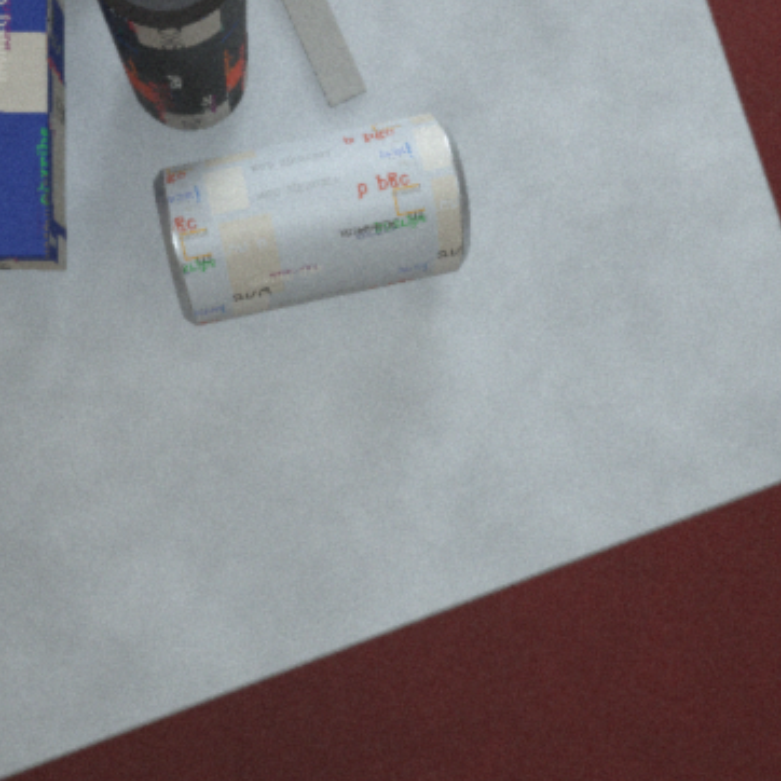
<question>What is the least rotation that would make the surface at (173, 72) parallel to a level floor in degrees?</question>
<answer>90 degrees</answer>
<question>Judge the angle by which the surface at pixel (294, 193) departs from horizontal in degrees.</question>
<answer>12 degrees</answer>
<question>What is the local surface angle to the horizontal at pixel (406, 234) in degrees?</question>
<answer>32 degrees</answer>
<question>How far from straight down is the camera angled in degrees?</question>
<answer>7 degrees</answer>
